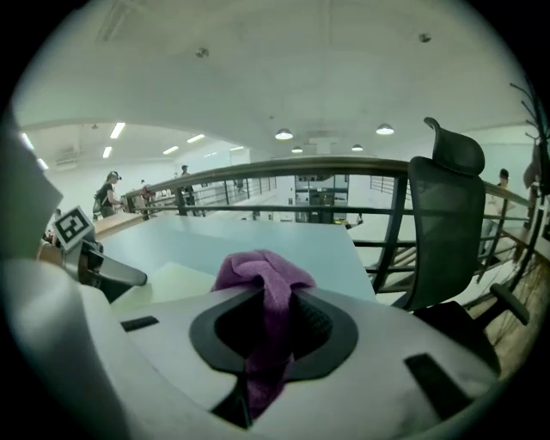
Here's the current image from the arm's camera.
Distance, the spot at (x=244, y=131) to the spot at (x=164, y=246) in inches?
173.7 inches.
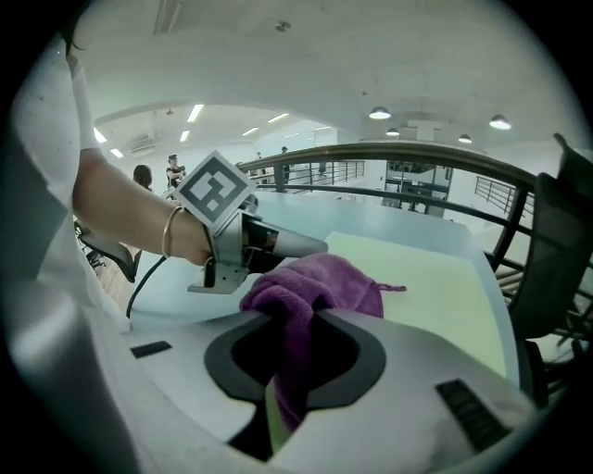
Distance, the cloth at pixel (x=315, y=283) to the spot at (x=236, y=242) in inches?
3.4 inches.
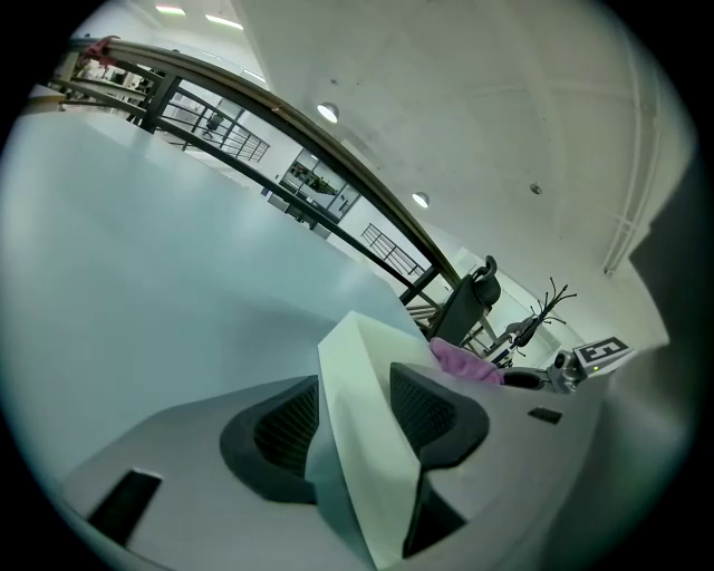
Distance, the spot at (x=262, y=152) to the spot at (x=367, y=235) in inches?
195.9 inches.
